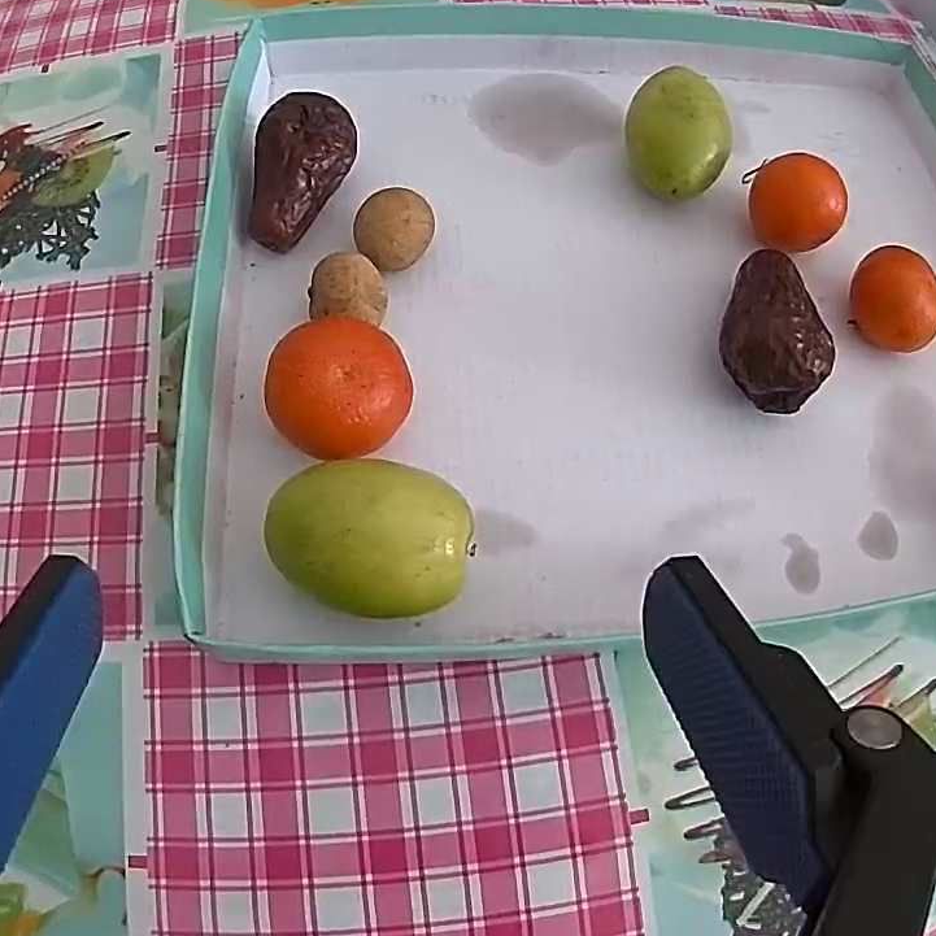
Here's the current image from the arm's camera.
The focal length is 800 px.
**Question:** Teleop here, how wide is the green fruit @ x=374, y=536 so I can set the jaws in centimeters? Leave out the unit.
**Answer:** 5.0

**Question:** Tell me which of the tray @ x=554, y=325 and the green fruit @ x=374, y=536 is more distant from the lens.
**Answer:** tray

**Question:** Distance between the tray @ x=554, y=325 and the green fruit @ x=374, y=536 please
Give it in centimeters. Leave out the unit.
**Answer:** 9.8

